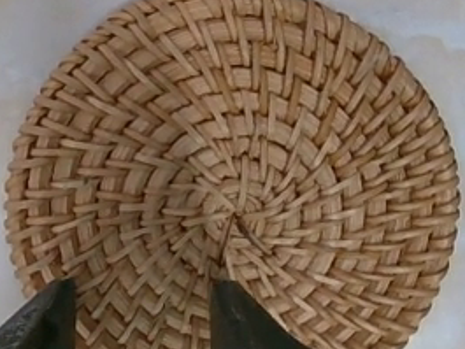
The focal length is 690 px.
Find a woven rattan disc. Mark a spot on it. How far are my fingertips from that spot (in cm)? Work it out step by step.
Where the fingertips would meet: pixel (142, 290), depth: about 14.9 cm
Woven rattan disc: pixel (234, 192), depth: about 14.8 cm
Ahead = object depth - fingertip depth = 14.8 - 14.9 = -0.1 cm
Right of the fingertips: about 2.0 cm
Down from the fingertips: about -2.1 cm
Straight-line distance = sqrt(ahead^2 + right^2 + down^2) = sqrt((-0.1)^2 + 2.0^2 + (-2.1)^2) = 2.9 cm
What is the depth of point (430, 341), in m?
0.16
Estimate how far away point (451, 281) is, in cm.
15.9
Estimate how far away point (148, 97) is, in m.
0.14
